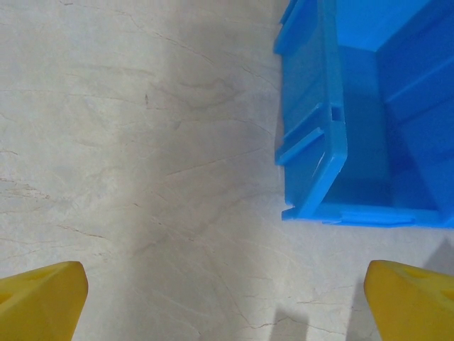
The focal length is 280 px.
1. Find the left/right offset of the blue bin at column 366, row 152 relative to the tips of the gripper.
16.4 centimetres right
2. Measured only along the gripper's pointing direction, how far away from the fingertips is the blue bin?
approx. 22.5 centimetres
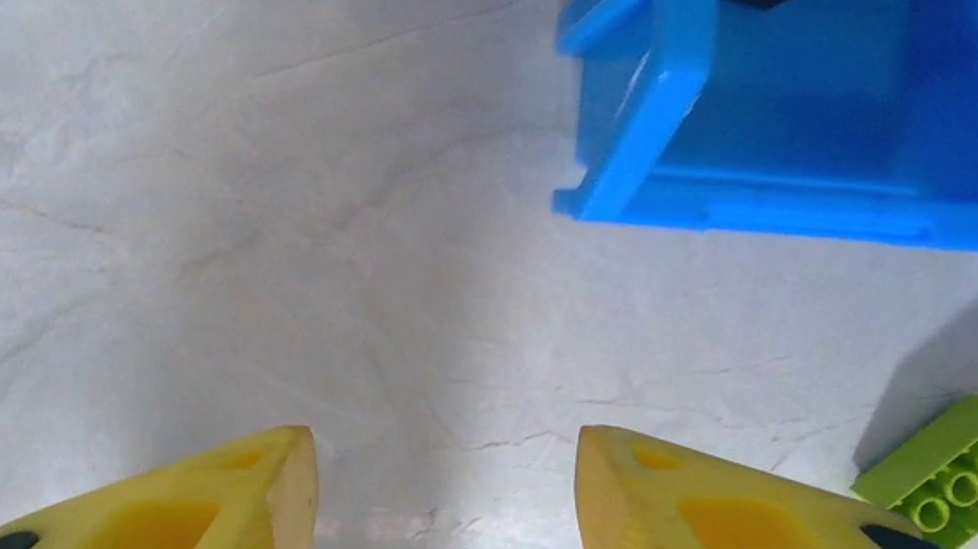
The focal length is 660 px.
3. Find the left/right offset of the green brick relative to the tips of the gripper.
18.8 centimetres right
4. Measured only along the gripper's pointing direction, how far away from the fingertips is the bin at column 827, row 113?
approx. 17.9 centimetres
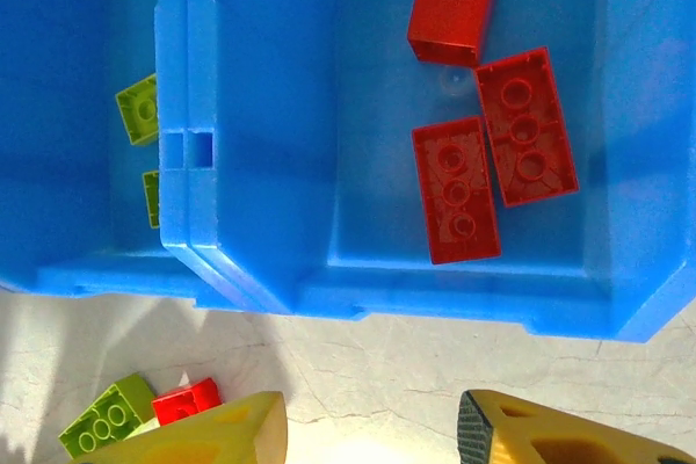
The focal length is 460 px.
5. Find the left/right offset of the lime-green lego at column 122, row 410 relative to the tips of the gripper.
15.2 centimetres left
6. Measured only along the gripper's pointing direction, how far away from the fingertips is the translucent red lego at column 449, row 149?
approx. 14.1 centimetres
